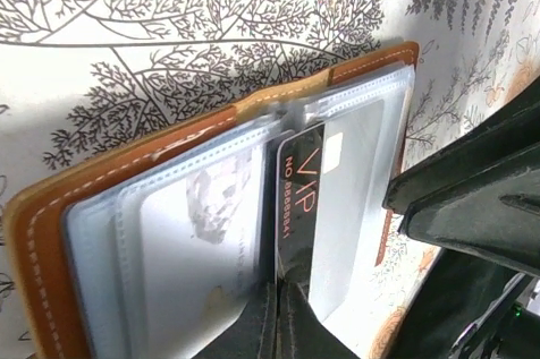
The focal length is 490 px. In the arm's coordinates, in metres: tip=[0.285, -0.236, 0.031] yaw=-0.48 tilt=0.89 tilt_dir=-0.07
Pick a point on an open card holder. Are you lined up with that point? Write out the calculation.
Open card holder: at (45, 246)
Going straight down, the gripper lands at: (262, 276)
Offset right in the image ≈ -0.058 m
Offset up in the image ≈ 0.040 m
Image right, in the arm's axes = (cos(yaw), sin(yaw)) = (cos(-0.48), sin(-0.48)) = (0.887, -0.462)
Image up, in the arm's axes = (-sin(yaw), cos(yaw)) = (0.462, 0.887)
Move = offset right × image right + offset up × image up = -0.058 × (0.887, -0.462) + 0.040 × (0.462, 0.887) = (-0.033, 0.062) m
Target = tip + move = (0.285, -0.236) + (-0.033, 0.062) = (0.252, -0.174) m
Distance to move = √((-0.033)² + 0.062²) = 0.070 m
Lined up (within 0.02 m)? 0.070 ≥ 0.02, so no
